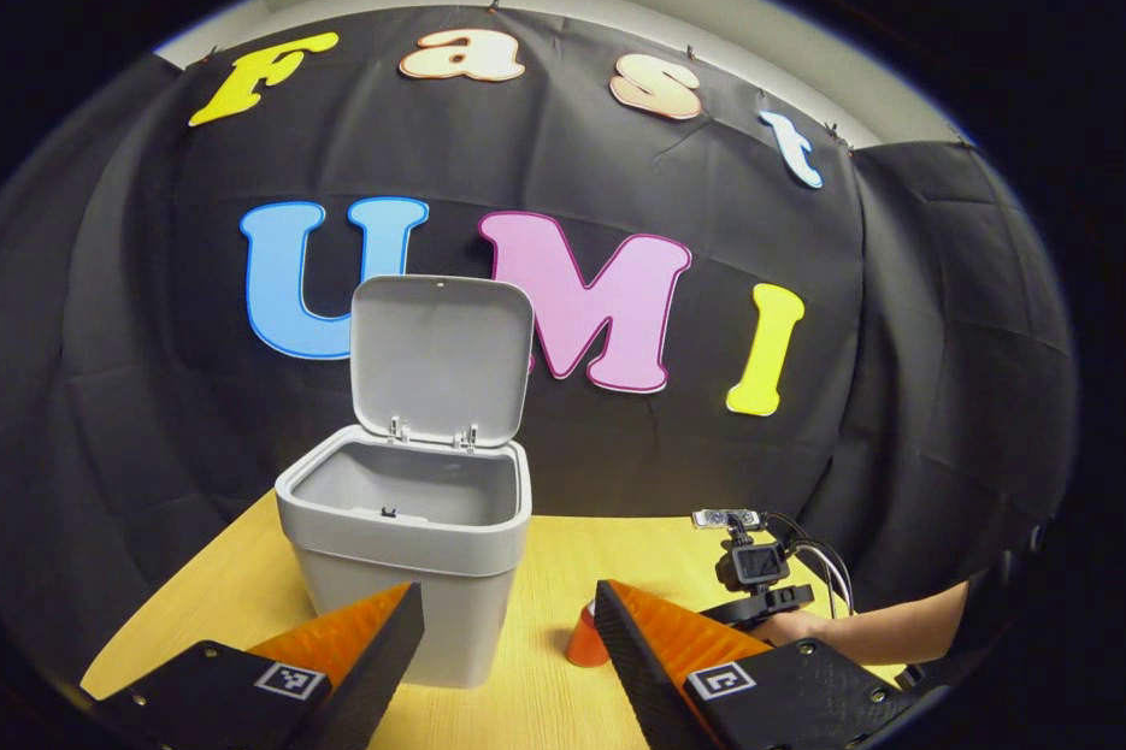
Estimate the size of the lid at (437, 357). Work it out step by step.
Actual size ≈ 19.4 cm
Edges: (351, 349), (528, 367)
Size in the image = √((528 - 351)² + (367 - 349)²) = 178 px
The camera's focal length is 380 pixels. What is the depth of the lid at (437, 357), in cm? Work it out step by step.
Depth = focal length · actual size / size in the image = 380 · 19.4 / 178 = 41.4 cm
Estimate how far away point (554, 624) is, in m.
0.49
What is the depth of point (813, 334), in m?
0.65
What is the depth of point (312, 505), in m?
0.25
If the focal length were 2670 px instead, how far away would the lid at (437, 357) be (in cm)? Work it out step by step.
Depth = focal length · actual size / size in the image = 2670 · 19.4 / 178 = 291.0 cm
